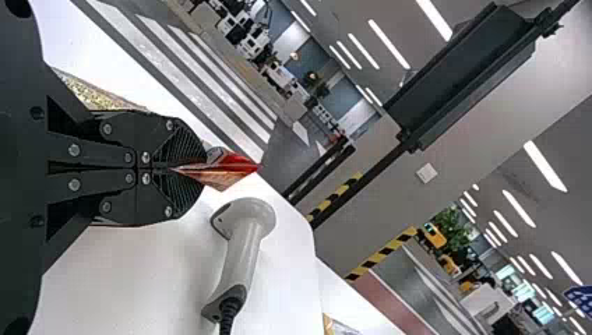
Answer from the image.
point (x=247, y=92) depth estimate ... 5.71 meters
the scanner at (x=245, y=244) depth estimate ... 0.33 meters
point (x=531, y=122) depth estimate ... 2.22 meters
